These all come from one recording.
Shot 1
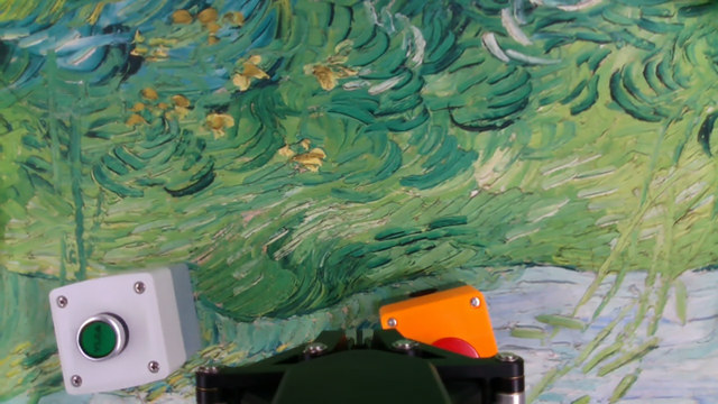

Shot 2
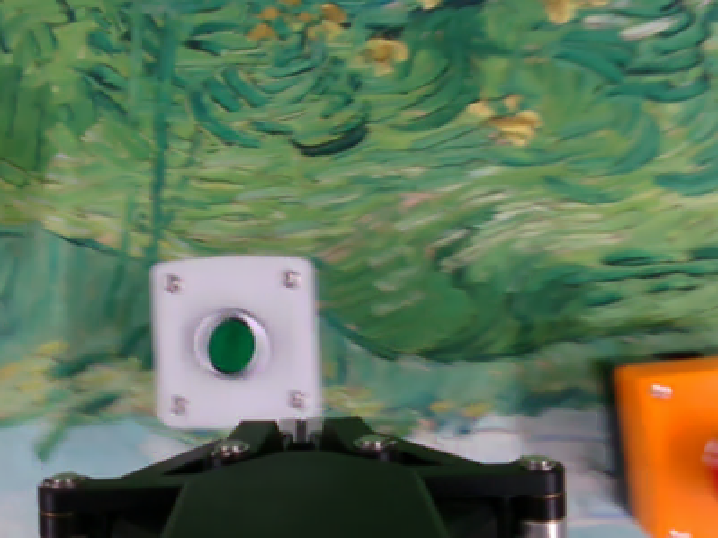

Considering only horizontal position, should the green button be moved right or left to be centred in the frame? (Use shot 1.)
Right.
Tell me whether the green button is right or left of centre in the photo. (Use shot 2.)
Left.
